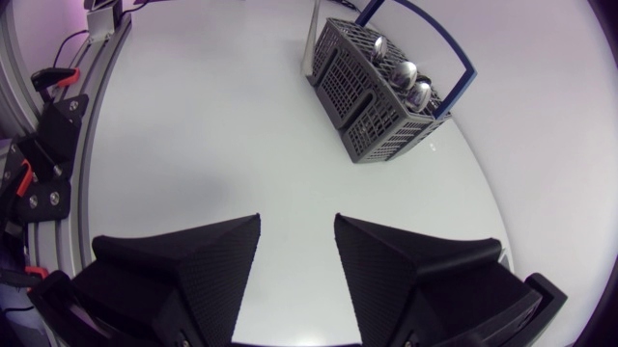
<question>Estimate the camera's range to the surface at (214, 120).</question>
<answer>27.0 centimeters</answer>
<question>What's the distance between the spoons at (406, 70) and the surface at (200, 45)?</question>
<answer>35.1 centimeters</answer>
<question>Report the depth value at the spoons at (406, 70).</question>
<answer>22.2 centimeters</answer>
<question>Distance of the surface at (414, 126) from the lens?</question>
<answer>25.4 centimeters</answer>
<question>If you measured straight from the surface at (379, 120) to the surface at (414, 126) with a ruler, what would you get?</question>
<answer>4.9 centimeters</answer>
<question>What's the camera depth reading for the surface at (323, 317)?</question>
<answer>19.2 centimeters</answer>
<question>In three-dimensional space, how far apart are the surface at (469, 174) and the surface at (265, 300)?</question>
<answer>57.4 centimeters</answer>
